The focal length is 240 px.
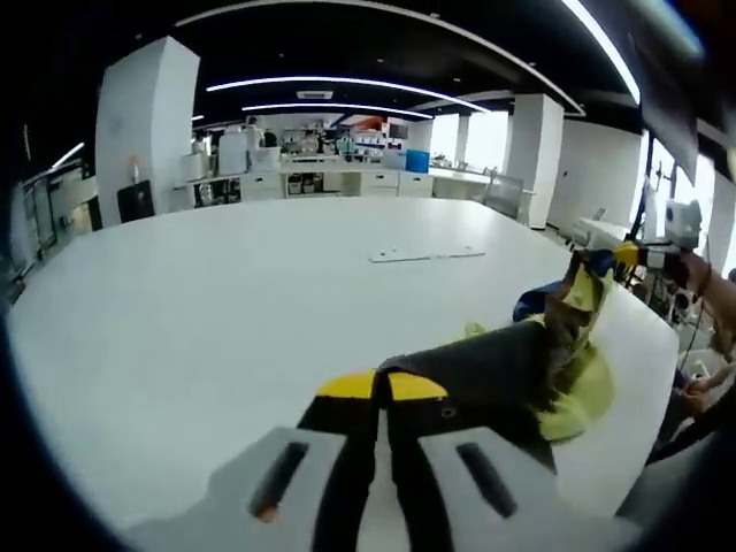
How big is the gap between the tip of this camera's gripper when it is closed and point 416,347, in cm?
17.3

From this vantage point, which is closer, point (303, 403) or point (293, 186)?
point (303, 403)

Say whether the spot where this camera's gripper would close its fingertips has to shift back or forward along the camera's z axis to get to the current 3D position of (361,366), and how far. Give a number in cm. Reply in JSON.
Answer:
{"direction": "forward", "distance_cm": 13.0}

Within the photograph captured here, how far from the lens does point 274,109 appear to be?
203.08 inches

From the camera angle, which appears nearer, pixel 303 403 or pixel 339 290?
pixel 303 403

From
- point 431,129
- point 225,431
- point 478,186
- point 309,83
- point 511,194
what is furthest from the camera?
point 431,129

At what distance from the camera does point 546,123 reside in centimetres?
288.4

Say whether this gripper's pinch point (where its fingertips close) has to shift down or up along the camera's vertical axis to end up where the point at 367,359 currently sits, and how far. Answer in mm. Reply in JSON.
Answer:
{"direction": "down", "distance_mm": 50}

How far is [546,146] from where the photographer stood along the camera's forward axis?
10.201ft

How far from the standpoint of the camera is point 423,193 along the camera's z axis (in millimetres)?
2547

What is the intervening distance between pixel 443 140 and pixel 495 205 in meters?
4.491

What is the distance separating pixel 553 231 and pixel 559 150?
165.7 cm

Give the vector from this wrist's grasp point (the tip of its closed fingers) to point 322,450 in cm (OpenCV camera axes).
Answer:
(-1.3, 0.0, -7.1)

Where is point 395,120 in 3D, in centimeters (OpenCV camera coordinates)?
(49.7, -447.4, 621.1)

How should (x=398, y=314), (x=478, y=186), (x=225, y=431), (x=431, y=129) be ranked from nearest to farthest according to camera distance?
(x=225, y=431)
(x=398, y=314)
(x=478, y=186)
(x=431, y=129)

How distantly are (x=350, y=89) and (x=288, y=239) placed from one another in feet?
20.945

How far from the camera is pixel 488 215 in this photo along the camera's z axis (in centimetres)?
95.7

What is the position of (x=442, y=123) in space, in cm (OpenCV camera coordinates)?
(188.4, -433.8, 603.5)

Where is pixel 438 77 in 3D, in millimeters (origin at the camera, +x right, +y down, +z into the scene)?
(1269, -4053, 3777)

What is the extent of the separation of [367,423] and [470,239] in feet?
2.150

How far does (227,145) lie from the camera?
1.691m

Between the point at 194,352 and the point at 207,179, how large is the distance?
7.490ft

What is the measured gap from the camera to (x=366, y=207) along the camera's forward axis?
0.873 m

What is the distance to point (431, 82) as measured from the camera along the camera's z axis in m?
4.106

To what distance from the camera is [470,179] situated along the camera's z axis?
2883 mm

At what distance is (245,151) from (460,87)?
4934mm

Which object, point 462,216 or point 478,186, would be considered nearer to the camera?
point 462,216
